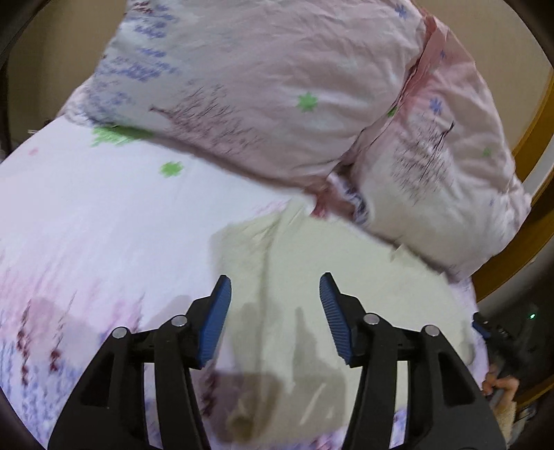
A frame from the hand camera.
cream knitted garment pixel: x=372, y=276
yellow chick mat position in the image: Not in view
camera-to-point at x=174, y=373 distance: 1.9 in
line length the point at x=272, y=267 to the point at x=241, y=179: 4.8 in
